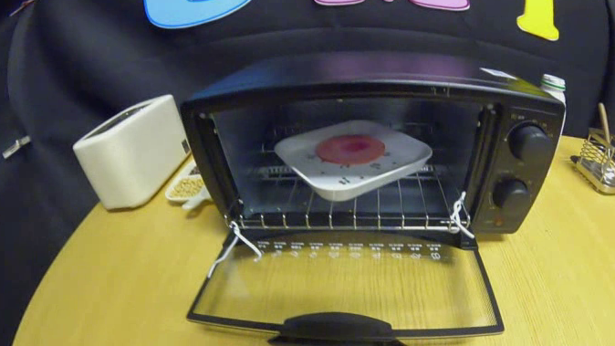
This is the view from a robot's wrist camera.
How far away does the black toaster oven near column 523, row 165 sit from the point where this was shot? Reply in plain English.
Looks like 8.9 inches.
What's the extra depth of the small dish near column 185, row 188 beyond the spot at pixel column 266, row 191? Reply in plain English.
I'd say 4.7 inches.
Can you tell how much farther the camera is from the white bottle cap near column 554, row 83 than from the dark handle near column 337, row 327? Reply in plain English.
That's about 5.2 inches.
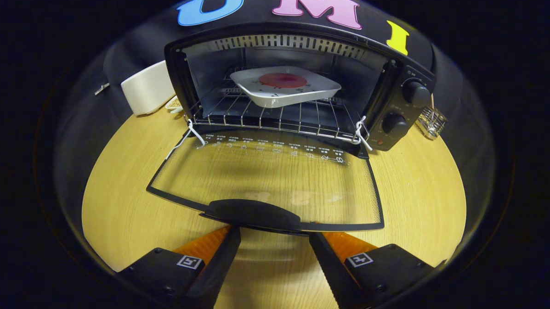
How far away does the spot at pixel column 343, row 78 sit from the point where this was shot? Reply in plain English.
Looks like 9.5 inches.
